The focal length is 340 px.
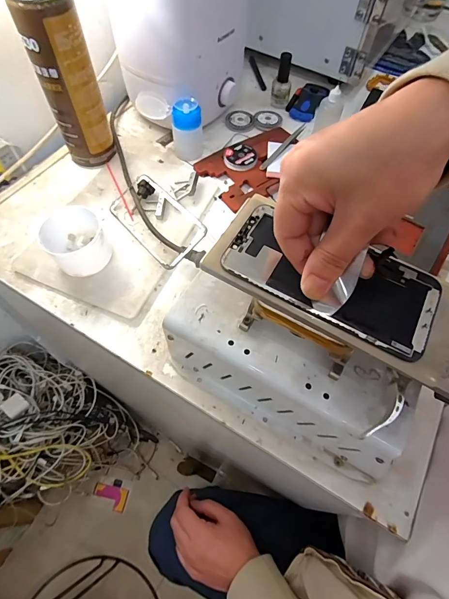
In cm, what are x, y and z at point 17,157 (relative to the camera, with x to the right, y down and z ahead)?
(-27.9, -19.2, 46.5)

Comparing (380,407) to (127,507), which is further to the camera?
(127,507)

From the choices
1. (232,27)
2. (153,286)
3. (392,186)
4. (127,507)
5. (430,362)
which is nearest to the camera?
(392,186)

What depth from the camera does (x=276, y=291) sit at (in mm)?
229

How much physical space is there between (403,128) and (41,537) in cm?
116.2

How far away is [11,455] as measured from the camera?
0.744m

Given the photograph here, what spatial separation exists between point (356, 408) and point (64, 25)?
0.467 metres

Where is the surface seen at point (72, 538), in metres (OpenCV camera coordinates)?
(-0.392, 0.615, 0.903)

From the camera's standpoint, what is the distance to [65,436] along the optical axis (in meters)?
0.802

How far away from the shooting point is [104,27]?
48.0 cm

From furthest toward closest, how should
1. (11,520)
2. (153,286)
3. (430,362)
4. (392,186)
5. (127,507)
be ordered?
(127,507), (11,520), (153,286), (430,362), (392,186)

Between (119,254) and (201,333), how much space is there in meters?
0.188

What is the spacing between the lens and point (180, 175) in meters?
0.491

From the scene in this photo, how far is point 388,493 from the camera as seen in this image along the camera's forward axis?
0.306 metres

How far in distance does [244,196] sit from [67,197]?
24.4 cm

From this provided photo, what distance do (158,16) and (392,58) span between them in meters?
0.510

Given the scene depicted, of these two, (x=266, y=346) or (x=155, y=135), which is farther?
(x=155, y=135)

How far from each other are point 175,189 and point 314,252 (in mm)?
310

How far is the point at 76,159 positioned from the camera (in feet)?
1.610

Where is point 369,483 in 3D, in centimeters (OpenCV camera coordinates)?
(13.2, 16.6, 30.8)

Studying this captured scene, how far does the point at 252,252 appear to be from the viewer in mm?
244

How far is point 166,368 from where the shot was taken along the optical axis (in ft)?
1.170

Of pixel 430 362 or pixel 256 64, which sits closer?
pixel 430 362
